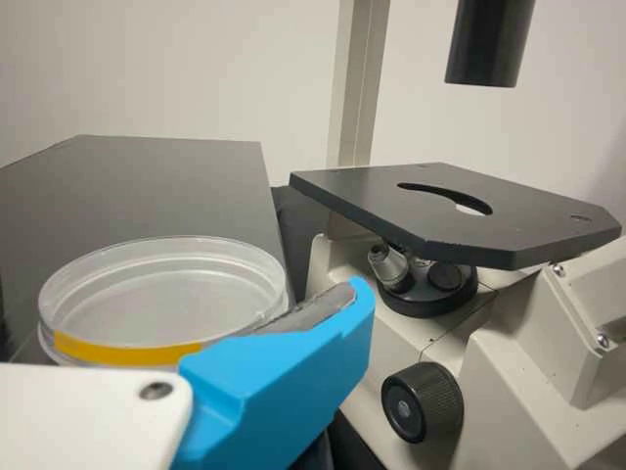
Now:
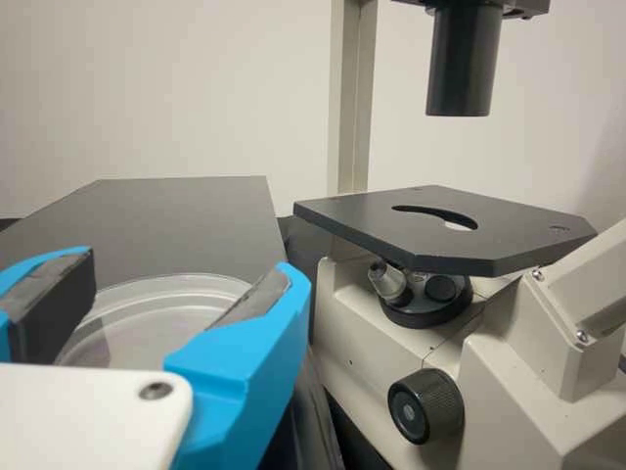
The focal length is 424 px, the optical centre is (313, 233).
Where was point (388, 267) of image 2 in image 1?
[390, 250]
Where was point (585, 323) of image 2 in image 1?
[607, 327]
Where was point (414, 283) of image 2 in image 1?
[416, 268]
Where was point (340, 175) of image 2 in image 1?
[342, 146]
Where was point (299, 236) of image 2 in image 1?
[293, 208]
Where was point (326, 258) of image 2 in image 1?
[321, 235]
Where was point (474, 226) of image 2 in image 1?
[489, 211]
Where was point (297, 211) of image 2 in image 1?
[294, 183]
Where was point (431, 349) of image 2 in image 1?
[431, 341]
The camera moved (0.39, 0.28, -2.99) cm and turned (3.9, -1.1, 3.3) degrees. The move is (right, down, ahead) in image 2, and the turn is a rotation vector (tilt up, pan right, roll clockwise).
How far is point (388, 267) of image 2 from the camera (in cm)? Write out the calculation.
In image 1: (390, 250)
Lens distortion: small
With the camera's turn undone = (390, 250) rotated by (-3.9, 1.1, -3.3) degrees = (401, 274)
Parallax in x = 401 - 388 = 13 px
Pixels from centre = 401 - 313 = 88 px
Depth = (focal length · move right - pixels from centre · move ahead) / parallax = (424 · 0.39 - 88 · (-2.99)) / 13 = (165.36 - (-263.12)) / 13 = 428.48 / 13 = 33.0 cm
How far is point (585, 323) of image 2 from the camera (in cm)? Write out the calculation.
In image 1: (607, 327)
Lens distortion: small
With the camera's turn undone = (607, 327) rotated by (-3.9, 1.1, -3.3) degrees = (630, 341)
Parallax in x = 630 - 585 = 45 px
Pixels from centre = 630 - 313 = 317 px
Depth = (focal length · move right - pixels from centre · move ahead) / parallax = (424 · 0.39 - 317 · (-2.99)) / 45 = (165.36 - (-947.83)) / 45 = 1113.19 / 45 = 24.7 cm
